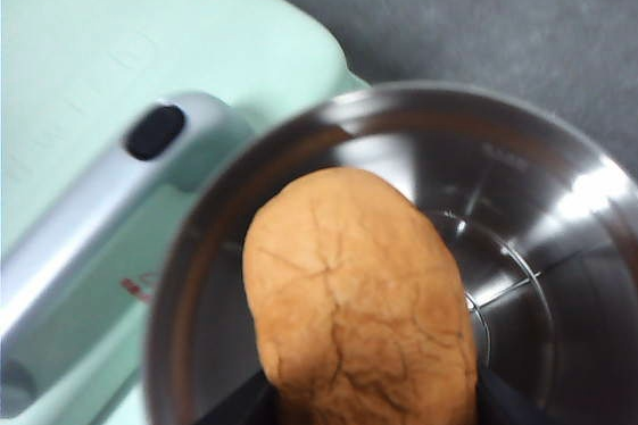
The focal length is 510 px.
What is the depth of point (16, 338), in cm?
16.6
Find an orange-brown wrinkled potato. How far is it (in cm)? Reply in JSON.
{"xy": [364, 351], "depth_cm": 10.3}
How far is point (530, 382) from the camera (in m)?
0.193
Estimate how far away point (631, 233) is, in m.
0.148
